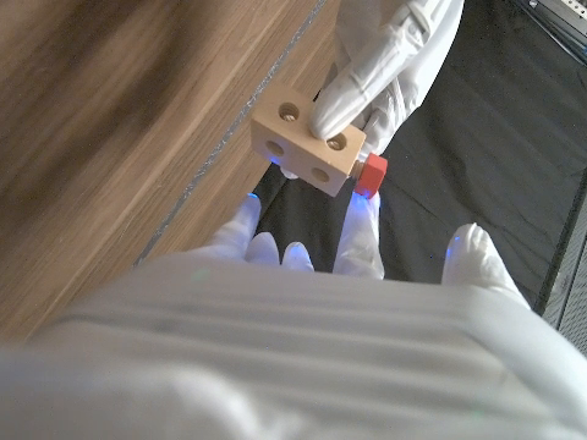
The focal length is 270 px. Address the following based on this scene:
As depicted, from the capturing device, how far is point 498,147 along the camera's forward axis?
73.4 centimetres

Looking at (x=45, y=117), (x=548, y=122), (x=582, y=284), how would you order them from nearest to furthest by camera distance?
1. (x=45, y=117)
2. (x=548, y=122)
3. (x=582, y=284)

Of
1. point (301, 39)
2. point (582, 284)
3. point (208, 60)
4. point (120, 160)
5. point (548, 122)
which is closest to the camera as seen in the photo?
point (120, 160)

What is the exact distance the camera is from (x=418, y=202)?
689mm

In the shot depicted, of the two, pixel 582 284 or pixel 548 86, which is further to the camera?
pixel 582 284

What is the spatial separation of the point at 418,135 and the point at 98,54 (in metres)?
0.720

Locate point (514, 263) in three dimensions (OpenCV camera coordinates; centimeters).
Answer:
(61.5, 11.1, 67.2)

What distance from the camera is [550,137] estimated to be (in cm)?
75.1

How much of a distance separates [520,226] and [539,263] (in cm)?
11.0

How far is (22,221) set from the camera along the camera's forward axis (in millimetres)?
228

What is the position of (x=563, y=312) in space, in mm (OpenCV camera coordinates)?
(1410, 446, 1217)

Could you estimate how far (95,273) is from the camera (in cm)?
33.1

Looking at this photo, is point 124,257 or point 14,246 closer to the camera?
point 14,246

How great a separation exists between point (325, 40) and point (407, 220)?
43.0 centimetres

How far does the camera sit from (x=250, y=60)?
1.217ft

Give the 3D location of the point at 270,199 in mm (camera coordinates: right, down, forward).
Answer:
(-49, -44, 676)

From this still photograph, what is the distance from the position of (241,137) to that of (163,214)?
0.553 feet

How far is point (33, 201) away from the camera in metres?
0.225

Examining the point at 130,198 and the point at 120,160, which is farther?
the point at 130,198

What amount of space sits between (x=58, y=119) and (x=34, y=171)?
0.124 feet

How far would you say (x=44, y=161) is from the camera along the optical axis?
0.217 m

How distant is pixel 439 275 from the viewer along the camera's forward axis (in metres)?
0.653
